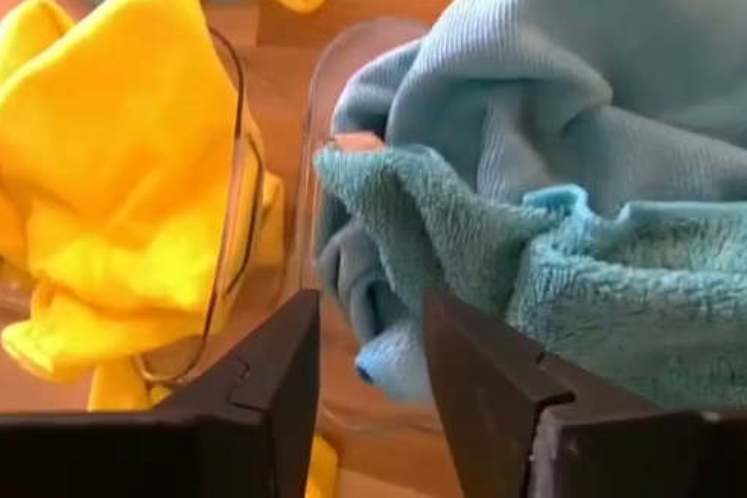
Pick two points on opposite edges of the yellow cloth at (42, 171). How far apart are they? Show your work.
Actual span ≈ 18.7 cm
Opposite edges: (12, 12), (82, 373)
Span in the image = √((82 − 12)² + (373 − 12)²) = 368 px
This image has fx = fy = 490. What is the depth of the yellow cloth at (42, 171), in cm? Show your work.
Depth = focal length × actual span / span in the image = 490 × 18.7 / 368 = 24.9 cm
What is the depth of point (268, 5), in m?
0.324
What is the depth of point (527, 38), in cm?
17.3
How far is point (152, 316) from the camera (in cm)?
24.0
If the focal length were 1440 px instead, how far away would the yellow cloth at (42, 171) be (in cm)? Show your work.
Depth = focal length × actual span / span in the image = 1440 × 18.7 / 368 = 73.2 cm
